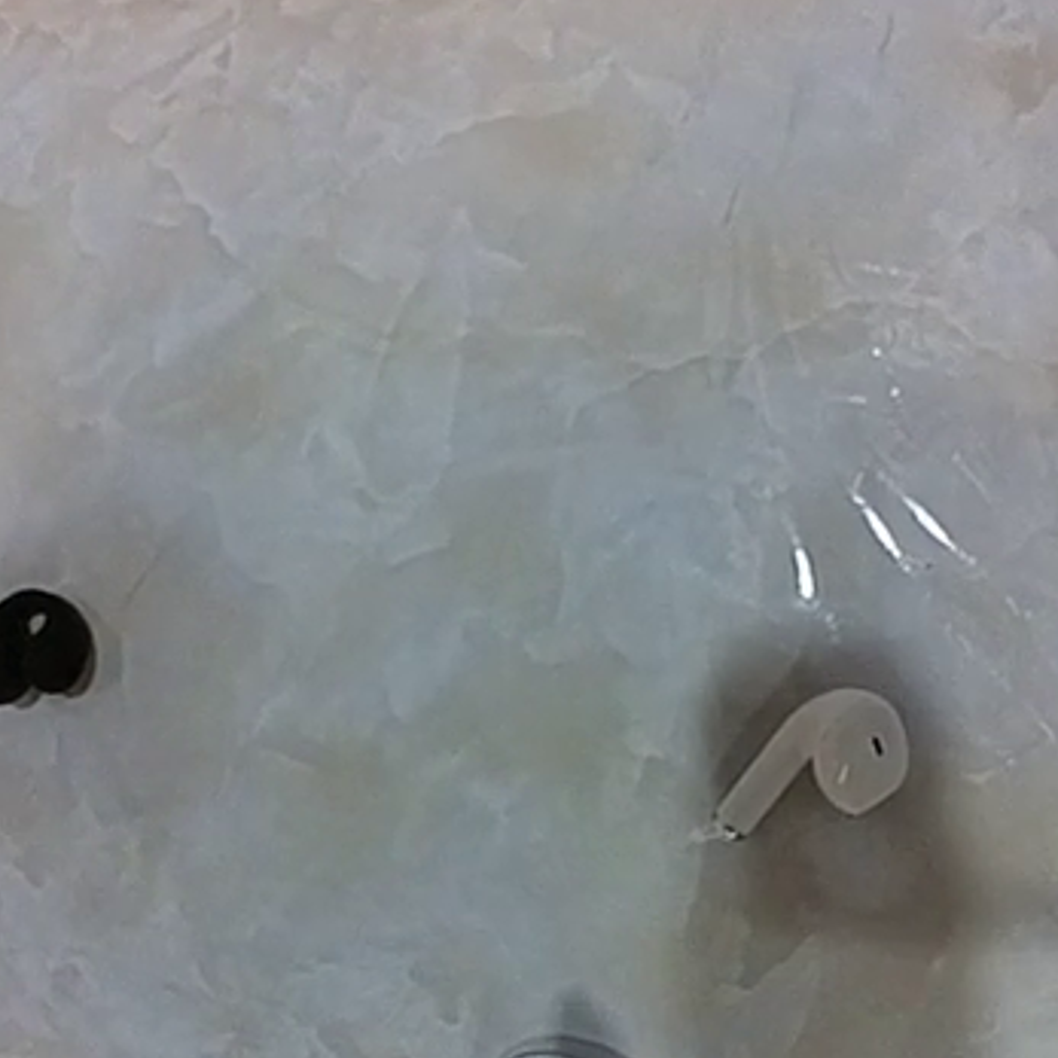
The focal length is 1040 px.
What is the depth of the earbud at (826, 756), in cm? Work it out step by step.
True size ≈ 2.5 cm
Endpoints: (746, 771), (907, 741)
Apparent size = √((907 - 746)² + (771 - 741)²) = 164 px
Depth = focal length · true size / apparent size = 1040 · 2.5 / 164 = 15.9 cm
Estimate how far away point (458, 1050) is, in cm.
16.8
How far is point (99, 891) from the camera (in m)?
0.18
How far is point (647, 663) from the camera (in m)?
0.16
